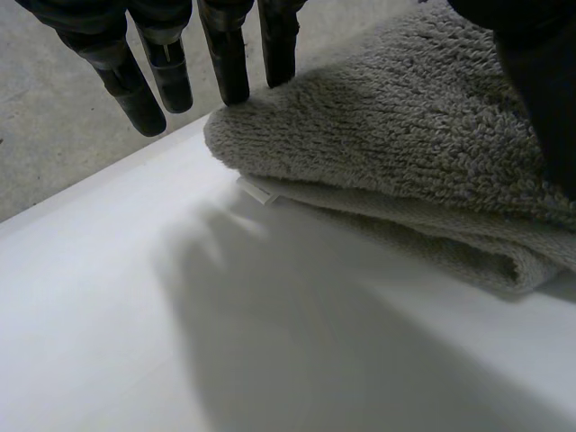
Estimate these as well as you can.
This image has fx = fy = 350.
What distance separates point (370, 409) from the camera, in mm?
About 166 mm
